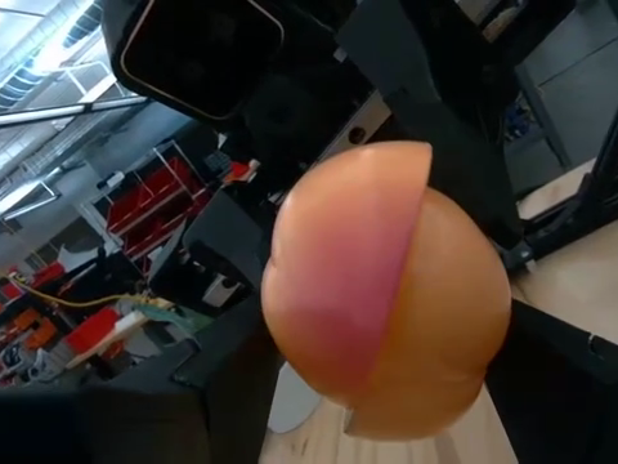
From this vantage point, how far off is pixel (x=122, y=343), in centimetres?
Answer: 322 centimetres
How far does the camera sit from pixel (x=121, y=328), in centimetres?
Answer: 246 centimetres
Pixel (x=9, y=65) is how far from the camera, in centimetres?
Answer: 377 centimetres
